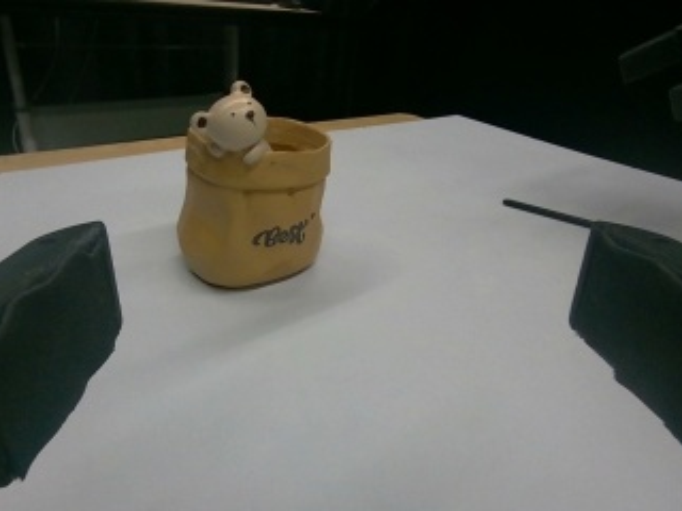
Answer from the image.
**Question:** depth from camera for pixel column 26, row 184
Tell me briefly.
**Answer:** Seen from the camera, pixel column 26, row 184 lies at a depth of 33.4 cm.

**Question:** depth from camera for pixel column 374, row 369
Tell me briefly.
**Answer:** Seen from the camera, pixel column 374, row 369 lies at a depth of 21.3 cm.

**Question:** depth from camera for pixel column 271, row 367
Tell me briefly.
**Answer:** Seen from the camera, pixel column 271, row 367 lies at a depth of 20.5 cm.

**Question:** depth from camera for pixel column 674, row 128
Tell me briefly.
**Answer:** Seen from the camera, pixel column 674, row 128 lies at a depth of 84.5 cm.

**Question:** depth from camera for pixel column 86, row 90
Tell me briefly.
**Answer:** Seen from the camera, pixel column 86, row 90 lies at a depth of 160.7 cm.

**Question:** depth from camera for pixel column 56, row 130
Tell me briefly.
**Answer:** Seen from the camera, pixel column 56, row 130 lies at a depth of 151.0 cm.

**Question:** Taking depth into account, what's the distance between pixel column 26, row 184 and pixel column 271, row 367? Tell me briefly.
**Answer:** Pixel column 271, row 367 lies at a distance from pixel column 26, row 184 of about 26.5 cm.

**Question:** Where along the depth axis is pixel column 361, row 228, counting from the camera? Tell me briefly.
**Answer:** Pixel column 361, row 228 appears at a camera distance of 33.9 cm.

